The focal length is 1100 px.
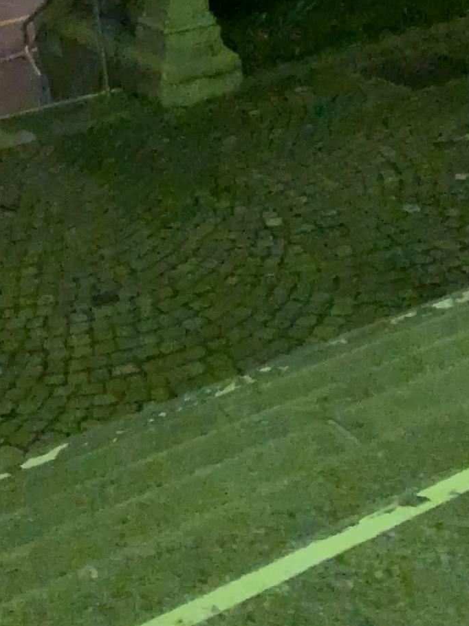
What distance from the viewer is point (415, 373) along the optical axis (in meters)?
3.27

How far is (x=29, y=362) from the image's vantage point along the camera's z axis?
4.44 meters

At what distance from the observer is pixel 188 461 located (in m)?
3.10

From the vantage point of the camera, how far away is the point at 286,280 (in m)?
4.86

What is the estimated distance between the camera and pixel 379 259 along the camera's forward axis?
4.90 m

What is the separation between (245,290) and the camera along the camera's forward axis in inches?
190

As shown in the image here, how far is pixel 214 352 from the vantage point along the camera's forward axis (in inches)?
172

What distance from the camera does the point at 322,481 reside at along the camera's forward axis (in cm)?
259
